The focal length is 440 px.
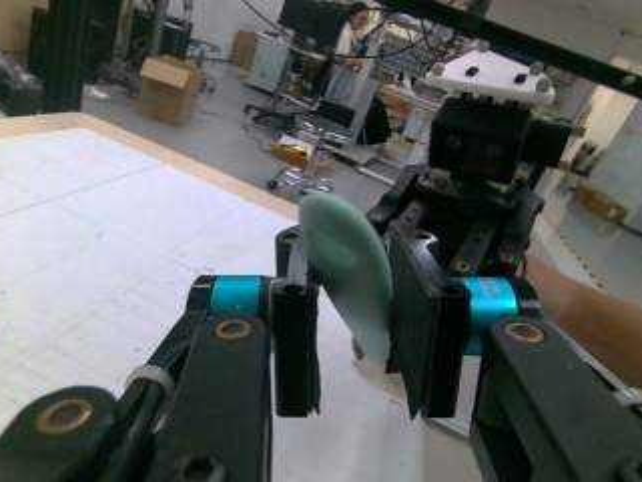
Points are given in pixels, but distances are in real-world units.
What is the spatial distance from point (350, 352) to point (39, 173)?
35.8cm

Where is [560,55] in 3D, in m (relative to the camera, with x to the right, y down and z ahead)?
(0.512, -0.397, 0.936)

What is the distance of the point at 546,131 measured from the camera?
0.630ft

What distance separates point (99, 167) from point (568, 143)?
47.5cm

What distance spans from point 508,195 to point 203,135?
9.554ft

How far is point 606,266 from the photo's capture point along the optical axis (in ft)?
12.01

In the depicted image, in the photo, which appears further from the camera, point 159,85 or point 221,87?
point 221,87

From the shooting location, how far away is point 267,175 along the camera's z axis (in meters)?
2.63

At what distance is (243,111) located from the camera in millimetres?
3766

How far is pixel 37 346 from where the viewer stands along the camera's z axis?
0.839 feet

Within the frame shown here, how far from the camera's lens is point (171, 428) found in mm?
50

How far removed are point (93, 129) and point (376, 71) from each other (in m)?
3.43

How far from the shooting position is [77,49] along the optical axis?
120.0 cm

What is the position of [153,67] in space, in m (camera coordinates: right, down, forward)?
(-1.044, -1.080, 2.675)

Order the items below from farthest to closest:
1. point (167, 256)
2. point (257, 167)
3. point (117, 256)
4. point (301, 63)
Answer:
point (301, 63) → point (257, 167) → point (167, 256) → point (117, 256)

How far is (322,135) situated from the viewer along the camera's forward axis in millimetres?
2127

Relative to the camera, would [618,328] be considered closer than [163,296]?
Yes

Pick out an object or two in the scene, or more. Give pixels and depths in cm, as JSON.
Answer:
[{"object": "spoon", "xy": [348, 272], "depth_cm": 9.2}]
